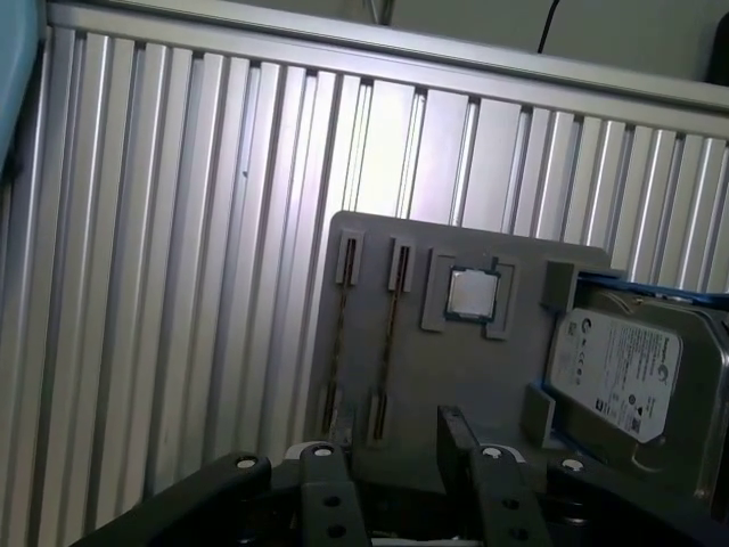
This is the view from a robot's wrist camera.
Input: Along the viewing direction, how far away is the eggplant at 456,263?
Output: The camera can't see the eggplant from here.
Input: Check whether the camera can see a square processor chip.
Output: Yes.
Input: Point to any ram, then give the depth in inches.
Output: 338,335, 12.7 inches
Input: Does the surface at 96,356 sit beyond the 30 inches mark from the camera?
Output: No.
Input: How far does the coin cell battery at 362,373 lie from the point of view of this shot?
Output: I can't find the coin cell battery in this picture.
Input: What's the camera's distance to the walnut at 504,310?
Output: There isn't a walnut in this view.
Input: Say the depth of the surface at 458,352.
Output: About 12.9 inches from the camera.
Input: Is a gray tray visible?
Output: Yes.
